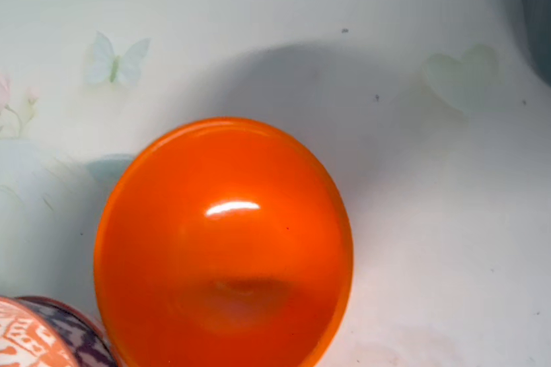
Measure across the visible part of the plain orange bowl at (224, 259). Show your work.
Actual span ≈ 11.1 cm
Opposite edges: (94, 263), (353, 263)
Span in the image = 353 − 94 = 259 px
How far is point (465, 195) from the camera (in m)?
0.212
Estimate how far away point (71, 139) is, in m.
0.282
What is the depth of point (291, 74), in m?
0.245
